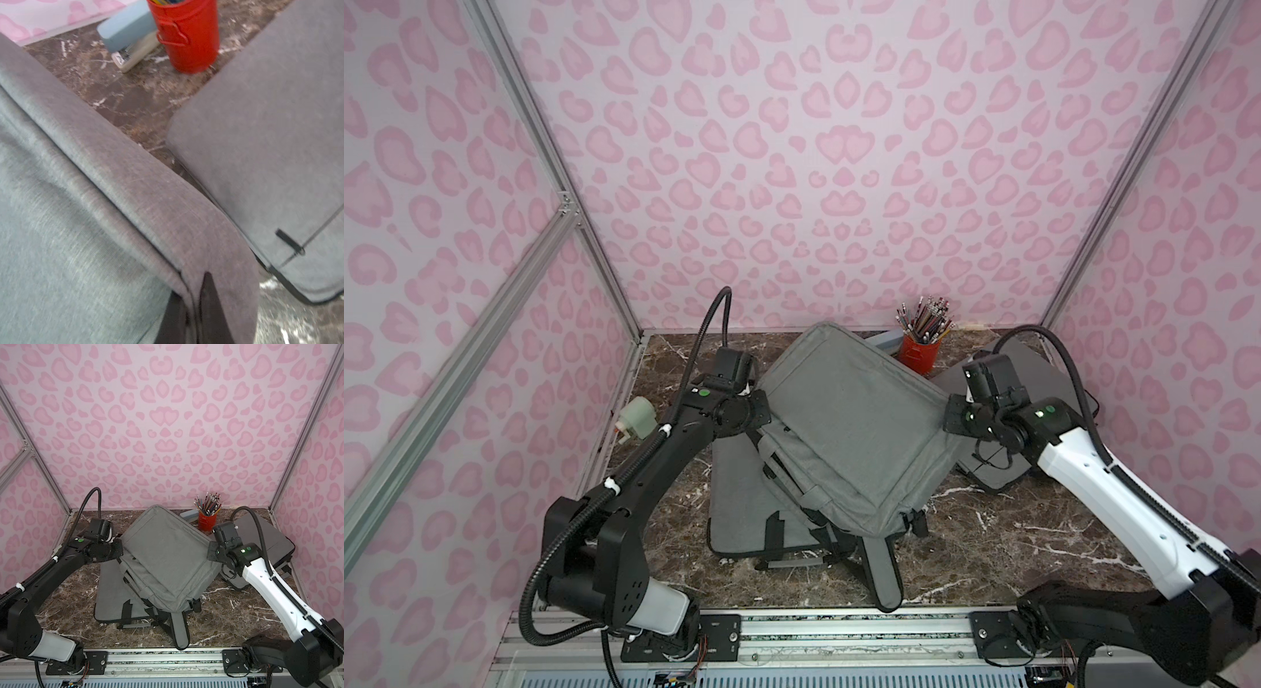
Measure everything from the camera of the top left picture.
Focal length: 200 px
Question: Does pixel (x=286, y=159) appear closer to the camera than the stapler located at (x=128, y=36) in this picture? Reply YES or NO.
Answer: YES.

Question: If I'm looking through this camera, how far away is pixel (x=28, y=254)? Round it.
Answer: 12 cm.

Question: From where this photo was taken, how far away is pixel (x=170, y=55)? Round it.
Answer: 32 cm.

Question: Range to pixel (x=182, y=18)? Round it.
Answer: 25 cm.

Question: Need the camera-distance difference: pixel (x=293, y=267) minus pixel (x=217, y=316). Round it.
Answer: 16 cm.

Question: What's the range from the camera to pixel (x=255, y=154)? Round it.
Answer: 25 cm.

